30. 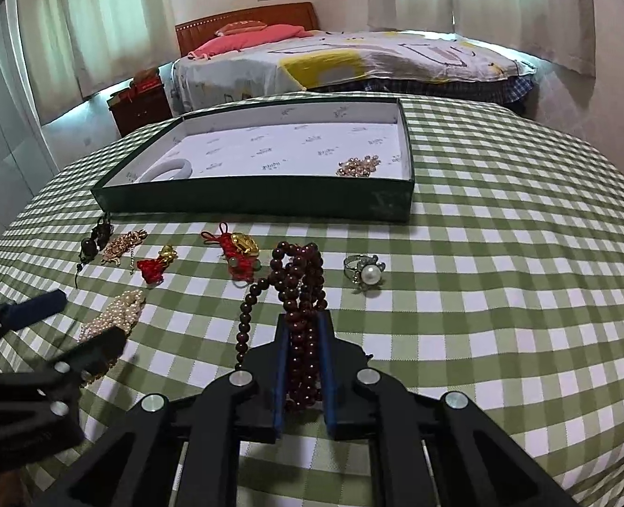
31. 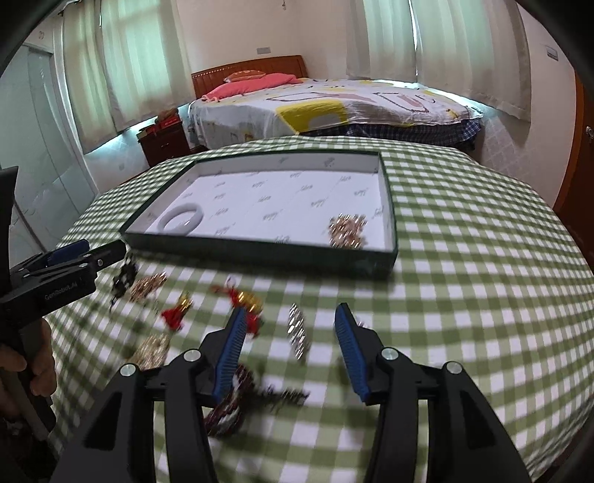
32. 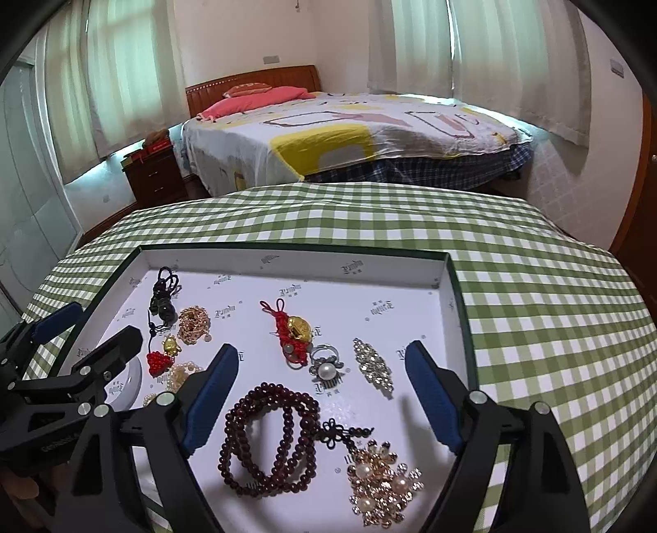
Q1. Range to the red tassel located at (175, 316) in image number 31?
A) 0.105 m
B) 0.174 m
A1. B

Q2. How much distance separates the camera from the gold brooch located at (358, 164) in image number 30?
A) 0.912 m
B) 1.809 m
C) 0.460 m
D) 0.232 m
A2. D

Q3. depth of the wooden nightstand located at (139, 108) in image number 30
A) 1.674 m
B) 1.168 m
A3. A

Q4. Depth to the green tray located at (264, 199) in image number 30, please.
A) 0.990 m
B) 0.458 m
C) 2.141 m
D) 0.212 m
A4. D

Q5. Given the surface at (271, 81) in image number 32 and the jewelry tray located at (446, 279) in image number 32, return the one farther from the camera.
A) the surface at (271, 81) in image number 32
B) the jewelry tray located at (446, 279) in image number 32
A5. A

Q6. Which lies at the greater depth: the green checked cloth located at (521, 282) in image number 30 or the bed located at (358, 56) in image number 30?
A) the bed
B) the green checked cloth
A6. A

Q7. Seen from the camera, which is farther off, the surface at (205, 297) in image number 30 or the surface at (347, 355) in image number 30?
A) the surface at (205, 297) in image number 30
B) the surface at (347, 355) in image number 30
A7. A

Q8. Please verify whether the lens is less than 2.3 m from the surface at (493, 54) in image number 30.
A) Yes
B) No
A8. A

